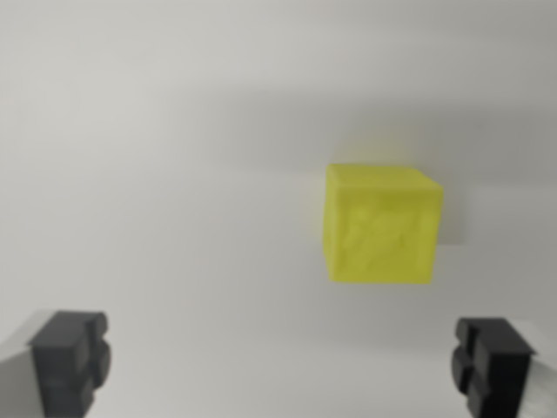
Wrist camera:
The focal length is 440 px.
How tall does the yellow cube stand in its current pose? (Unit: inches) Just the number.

2.0

